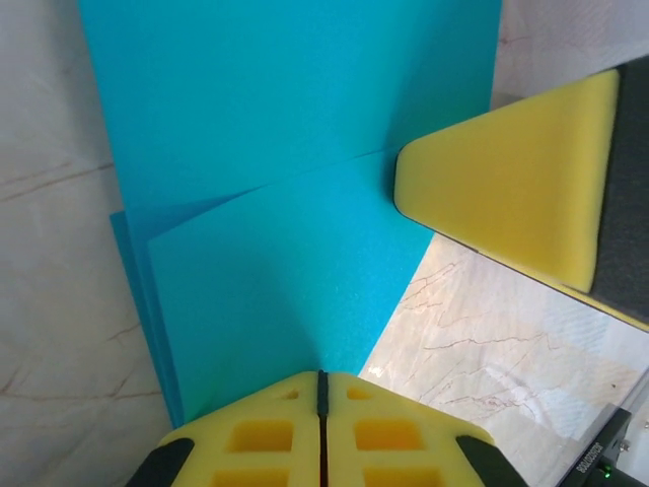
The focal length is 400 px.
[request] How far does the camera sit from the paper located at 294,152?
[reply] Around 73 mm.
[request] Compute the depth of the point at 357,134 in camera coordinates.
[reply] It's 81 mm away.
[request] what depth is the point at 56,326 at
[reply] 56 mm.
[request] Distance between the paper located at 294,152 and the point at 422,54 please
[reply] Looks like 40 mm.
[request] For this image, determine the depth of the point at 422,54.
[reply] It's 87 mm away.
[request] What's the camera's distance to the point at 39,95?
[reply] Its depth is about 48 mm.
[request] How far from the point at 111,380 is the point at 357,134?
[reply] About 63 mm apart.
